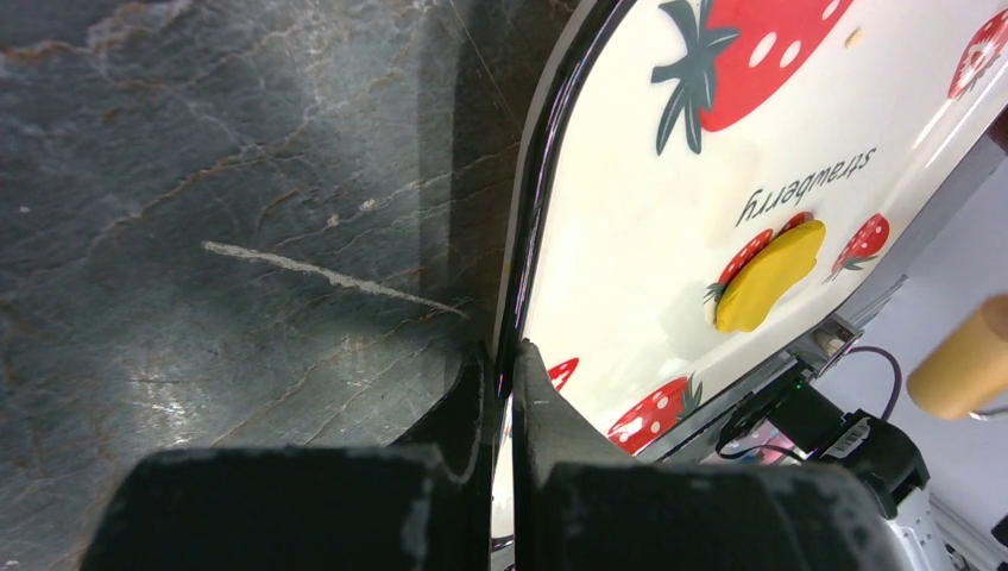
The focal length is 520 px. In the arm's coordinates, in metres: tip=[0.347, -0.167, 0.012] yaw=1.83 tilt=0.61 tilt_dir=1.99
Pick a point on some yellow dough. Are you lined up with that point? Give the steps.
Yellow dough: pixel (782, 264)
Spot straight below the gripper: (494, 339)
Error right in the picture ≈ 0.166 m
Error up in the picture ≈ -0.053 m (measured in the arm's xy plane; from this camera angle, the point appears above the landing spot)
Picture right, in the arm's axes = (cos(yaw), sin(yaw)) = (cos(1.83), sin(1.83)) = (-0.256, 0.967)
Picture up, in the arm's axes = (-sin(yaw), cos(yaw)) = (-0.967, -0.256)
Move = error right × picture right + error up × picture up = 0.166 × (-0.256, 0.967) + (-0.053) × (-0.967, -0.256) = (0.009, 0.174) m
New position = tip + move = (0.347, -0.167) + (0.009, 0.174) = (0.356, 0.007) m
Length of the move = √(0.009² + 0.174²) = 0.174 m
Lined up (within 0.02 m)? 0.174 ≥ 0.02, so no
